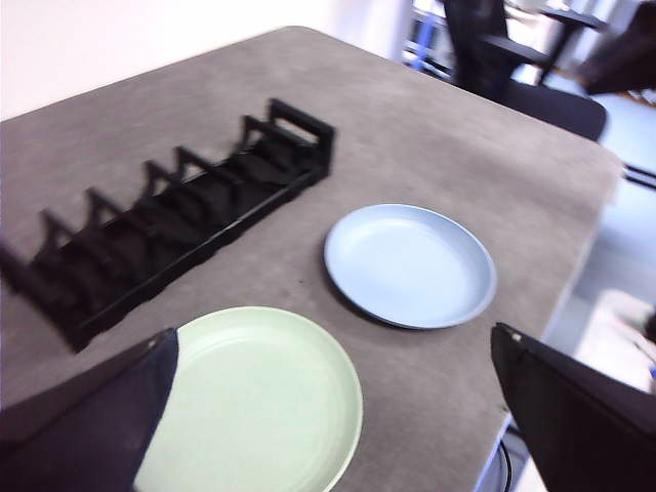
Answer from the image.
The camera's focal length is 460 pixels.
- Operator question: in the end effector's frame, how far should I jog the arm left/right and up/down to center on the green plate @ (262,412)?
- left: 6.5 centimeters, then down: 21.2 centimeters
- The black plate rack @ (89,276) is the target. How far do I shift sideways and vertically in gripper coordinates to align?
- left: 25.1 centimeters, then down: 12.3 centimeters
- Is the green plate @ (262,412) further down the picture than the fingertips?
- yes
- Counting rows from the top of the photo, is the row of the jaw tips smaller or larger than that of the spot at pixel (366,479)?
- smaller
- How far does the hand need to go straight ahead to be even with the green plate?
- approx. 22.3 centimeters
